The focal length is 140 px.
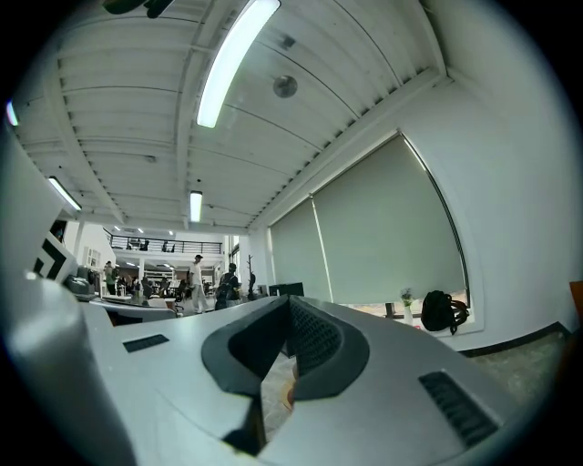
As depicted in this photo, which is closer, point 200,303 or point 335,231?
point 335,231

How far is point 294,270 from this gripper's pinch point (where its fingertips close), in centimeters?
277.6

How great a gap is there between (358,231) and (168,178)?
3109 mm

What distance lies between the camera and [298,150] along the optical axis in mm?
1907

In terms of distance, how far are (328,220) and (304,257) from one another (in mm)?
848

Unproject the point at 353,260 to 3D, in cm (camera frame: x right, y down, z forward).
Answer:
(83.5, 41.8, 174.0)

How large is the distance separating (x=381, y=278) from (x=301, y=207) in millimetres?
1895

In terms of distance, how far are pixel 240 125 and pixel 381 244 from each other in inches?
86.72

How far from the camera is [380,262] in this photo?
144.4cm

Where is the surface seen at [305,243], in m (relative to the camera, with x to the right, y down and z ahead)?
(0.255, 0.256, 2.561)

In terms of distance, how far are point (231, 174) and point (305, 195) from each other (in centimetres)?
136.0

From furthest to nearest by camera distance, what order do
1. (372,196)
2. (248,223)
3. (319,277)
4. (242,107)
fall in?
(248,223) → (319,277) → (372,196) → (242,107)

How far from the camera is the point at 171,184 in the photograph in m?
1.91

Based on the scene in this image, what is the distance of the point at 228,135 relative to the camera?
1.43 metres

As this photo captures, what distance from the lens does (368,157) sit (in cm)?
161.7

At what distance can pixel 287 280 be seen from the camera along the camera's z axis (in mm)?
2947

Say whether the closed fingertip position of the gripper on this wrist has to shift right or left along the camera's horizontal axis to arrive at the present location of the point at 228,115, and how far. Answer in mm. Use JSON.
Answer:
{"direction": "left", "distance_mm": 709}

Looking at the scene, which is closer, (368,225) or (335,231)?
(368,225)

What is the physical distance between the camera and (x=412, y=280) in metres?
1.12

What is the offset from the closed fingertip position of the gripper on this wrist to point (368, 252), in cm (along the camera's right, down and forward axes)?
(96.5, 23.2, 147.5)

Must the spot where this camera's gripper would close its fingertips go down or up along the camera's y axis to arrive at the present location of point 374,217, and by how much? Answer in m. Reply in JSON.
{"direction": "up", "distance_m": 0.212}

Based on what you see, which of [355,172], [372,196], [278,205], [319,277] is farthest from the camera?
[278,205]

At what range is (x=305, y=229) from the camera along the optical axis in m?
2.59

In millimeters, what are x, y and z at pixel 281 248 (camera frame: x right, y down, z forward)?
(-265, 458, 3264)

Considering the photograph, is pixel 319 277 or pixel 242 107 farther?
pixel 319 277

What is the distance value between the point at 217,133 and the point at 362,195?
2032 mm

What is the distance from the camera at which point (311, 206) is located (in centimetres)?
249.3
